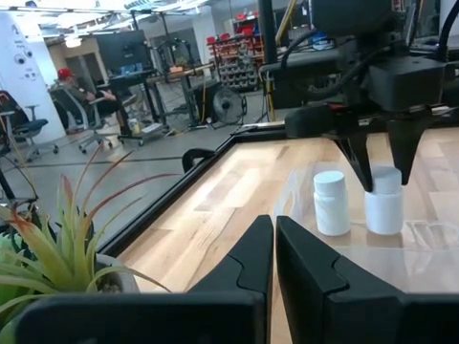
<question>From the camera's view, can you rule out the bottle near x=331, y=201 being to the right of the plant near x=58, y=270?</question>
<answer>no</answer>
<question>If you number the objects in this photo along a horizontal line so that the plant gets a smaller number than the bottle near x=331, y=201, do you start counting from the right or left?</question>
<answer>left</answer>
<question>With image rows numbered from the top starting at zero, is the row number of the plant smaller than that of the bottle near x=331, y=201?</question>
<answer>no</answer>
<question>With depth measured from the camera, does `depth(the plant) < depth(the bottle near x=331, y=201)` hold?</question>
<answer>yes</answer>
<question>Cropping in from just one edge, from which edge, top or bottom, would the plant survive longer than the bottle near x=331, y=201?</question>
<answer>top</answer>
